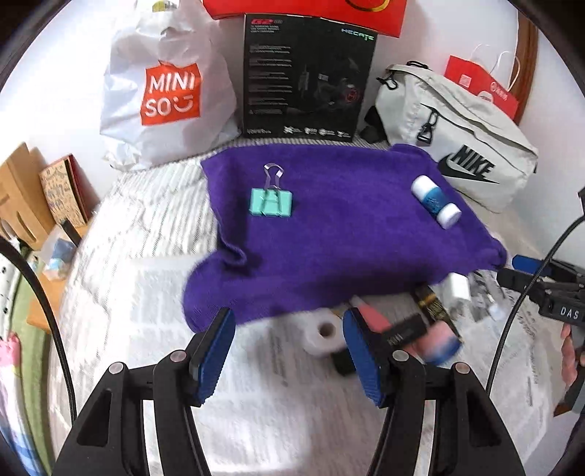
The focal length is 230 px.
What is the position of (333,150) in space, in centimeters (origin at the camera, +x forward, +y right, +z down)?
(29.0, 6.3, -14.6)

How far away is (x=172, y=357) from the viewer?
70 millimetres

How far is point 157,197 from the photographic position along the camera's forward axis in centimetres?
25.8

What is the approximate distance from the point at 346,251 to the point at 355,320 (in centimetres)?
12.6

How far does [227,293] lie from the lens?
0.149 m

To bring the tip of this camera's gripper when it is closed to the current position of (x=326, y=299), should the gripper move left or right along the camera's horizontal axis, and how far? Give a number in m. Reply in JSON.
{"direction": "right", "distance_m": 0.030}

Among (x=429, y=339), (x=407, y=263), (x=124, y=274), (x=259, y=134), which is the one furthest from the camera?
(x=259, y=134)

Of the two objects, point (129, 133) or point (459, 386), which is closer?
point (459, 386)

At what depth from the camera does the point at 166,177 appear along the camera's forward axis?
28.3 centimetres

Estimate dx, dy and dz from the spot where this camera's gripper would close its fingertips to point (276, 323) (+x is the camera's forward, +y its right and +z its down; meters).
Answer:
(0.044, -0.010, 0.021)

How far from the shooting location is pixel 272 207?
0.234m

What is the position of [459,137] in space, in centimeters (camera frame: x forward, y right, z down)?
(26.4, 29.3, -20.0)

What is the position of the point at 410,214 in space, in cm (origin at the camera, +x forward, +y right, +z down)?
(26.2, 15.9, -5.2)

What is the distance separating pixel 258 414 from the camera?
0.420ft

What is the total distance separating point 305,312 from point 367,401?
0.295 ft

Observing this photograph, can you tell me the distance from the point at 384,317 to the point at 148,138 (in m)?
0.365

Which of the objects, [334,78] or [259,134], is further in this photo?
[259,134]

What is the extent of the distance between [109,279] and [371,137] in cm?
49.9

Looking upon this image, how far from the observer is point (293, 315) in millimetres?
179

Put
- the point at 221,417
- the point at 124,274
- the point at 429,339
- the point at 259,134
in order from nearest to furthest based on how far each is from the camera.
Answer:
the point at 221,417
the point at 429,339
the point at 124,274
the point at 259,134

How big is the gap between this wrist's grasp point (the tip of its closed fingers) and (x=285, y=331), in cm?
4.8

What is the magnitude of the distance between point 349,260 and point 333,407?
0.133 metres

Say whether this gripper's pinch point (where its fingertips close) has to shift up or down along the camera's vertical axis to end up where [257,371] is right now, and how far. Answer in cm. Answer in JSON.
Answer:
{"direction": "down", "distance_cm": 5.2}

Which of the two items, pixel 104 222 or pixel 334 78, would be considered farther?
pixel 334 78

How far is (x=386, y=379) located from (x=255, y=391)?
110mm

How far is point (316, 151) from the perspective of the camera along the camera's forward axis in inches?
11.26

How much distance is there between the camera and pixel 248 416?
4.97 inches
